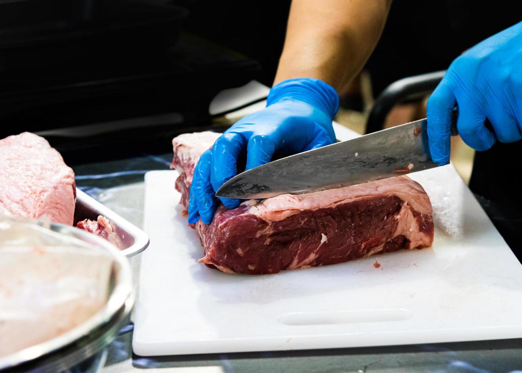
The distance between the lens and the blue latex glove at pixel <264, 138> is 66.7 cm.
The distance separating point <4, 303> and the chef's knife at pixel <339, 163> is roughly 30.8 cm.
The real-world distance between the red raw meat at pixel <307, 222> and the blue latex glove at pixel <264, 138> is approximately 7.8 cm.
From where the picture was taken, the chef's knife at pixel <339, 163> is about 66.1 cm away.
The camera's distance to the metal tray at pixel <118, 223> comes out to 62.7 cm.
